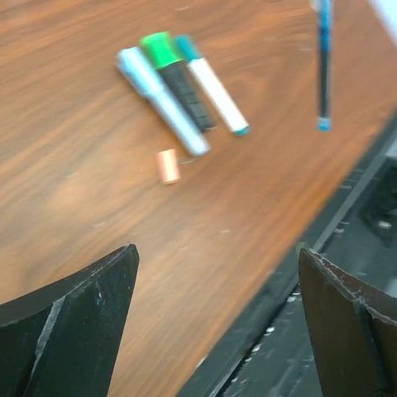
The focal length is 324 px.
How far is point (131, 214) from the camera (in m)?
0.29
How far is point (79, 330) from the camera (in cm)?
9.2
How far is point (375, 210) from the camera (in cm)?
45.0
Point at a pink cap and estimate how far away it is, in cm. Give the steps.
Location: (167, 165)
Edges: (165, 150), (171, 183)
Span in the image = √((171 − 165)² + (183 − 150)²) = 34 px
True span ≈ 3.2 cm
Distance from the camera = focal length × true span ÷ span in the image = 324 × 3.2 ÷ 34 = 30.5 cm
